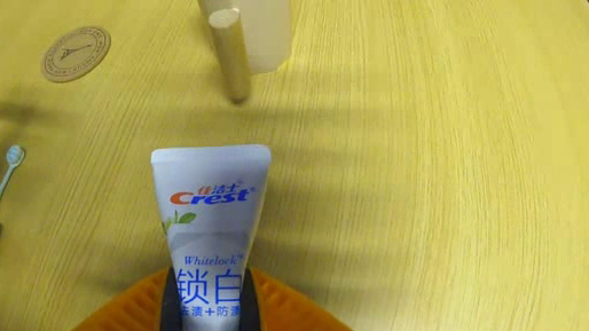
1. What's the camera's distance to the surface at (509, 85)? Use a full sentence.
The distance from the camera to the surface at (509, 85) is 30.6cm.
2. Can you measure the surface at (509, 85) to the surface at (268, 315)? Use a full sentence.
The distance separating the surface at (509, 85) and the surface at (268, 315) is roughly 31.9cm.
3. Taking 5cm as the threshold, is the surface at (268, 315) beyond it from the camera? Reply YES or NO.
YES
4. How far is the surface at (442, 73) from me, looking through this camera? Use a full sentence.
The image puts the surface at (442, 73) at a depth of 31.4cm.
5. how far away is the surface at (237, 67) from the camera in this shot
Use a full sentence.
The camera is separated from the surface at (237, 67) by 25.3cm.
6. Is the surface at (512, 205) less than 20cm out from the lens? Reply YES or NO.
NO
7. Which is closer to the camera if you compare the surface at (408, 196) and the surface at (233, 171)? Use a full sentence.
Checking the surface at (408, 196) against the surface at (233, 171), the one with less depth is the surface at (233, 171).
8. The surface at (408, 196) is how far from the surface at (233, 171)? Use a full sentence.
The real-world distance between the surface at (233, 171) and the surface at (408, 196) is approximately 17.9cm.
